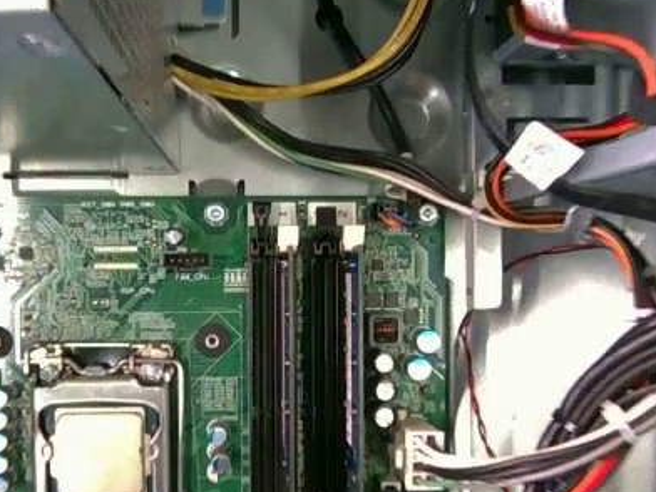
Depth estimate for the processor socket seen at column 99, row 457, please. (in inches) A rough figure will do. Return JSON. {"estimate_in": 8}
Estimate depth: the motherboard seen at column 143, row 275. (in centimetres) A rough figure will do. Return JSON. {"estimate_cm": 22}
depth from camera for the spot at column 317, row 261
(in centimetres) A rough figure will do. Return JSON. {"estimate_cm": 22}
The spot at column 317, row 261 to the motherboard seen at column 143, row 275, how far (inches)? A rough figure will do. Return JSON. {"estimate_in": 2}
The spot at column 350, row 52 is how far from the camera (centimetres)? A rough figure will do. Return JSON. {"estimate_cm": 24}
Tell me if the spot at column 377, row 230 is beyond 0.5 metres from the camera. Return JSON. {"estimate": false}
